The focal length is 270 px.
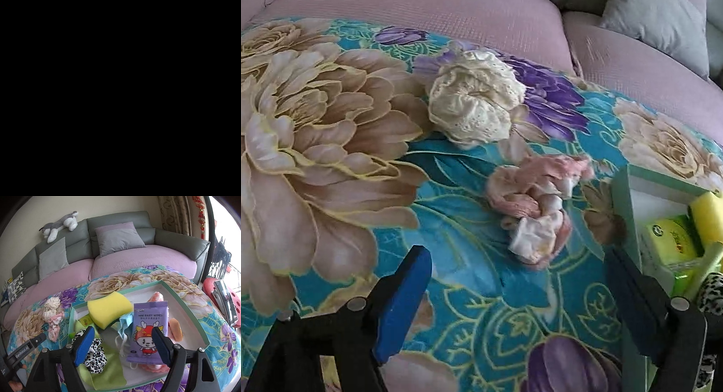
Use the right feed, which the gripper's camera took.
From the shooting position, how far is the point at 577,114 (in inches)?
11.03

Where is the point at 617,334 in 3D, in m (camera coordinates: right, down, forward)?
(0.092, 0.101, 0.156)

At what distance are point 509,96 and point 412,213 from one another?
0.129 metres

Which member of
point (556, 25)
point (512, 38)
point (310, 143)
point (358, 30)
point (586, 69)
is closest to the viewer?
point (310, 143)

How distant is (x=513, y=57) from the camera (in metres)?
0.336

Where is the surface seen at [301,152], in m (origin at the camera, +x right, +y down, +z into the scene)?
(-0.147, -0.032, 0.181)

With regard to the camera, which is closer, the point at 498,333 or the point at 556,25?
the point at 498,333

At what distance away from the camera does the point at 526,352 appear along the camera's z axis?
0.471 ft

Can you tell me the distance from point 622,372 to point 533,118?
239 millimetres

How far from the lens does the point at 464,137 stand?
0.205 metres

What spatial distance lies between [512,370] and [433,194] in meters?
0.126

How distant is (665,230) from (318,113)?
12.36 inches

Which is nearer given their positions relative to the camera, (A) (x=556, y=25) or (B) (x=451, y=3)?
(B) (x=451, y=3)

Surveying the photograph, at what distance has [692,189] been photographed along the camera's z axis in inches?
8.44

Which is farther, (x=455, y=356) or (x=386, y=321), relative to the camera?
(x=455, y=356)

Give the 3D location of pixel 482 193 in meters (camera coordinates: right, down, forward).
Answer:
(0.000, -0.002, 0.198)

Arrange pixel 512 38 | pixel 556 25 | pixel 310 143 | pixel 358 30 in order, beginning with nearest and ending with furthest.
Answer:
pixel 310 143 < pixel 358 30 < pixel 512 38 < pixel 556 25

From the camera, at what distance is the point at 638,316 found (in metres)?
0.072

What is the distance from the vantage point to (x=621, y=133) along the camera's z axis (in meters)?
0.280

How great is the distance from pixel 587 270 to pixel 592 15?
0.849 metres

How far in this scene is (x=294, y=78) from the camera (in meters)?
0.219

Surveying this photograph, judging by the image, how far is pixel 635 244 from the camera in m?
0.166

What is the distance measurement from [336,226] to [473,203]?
0.098 metres
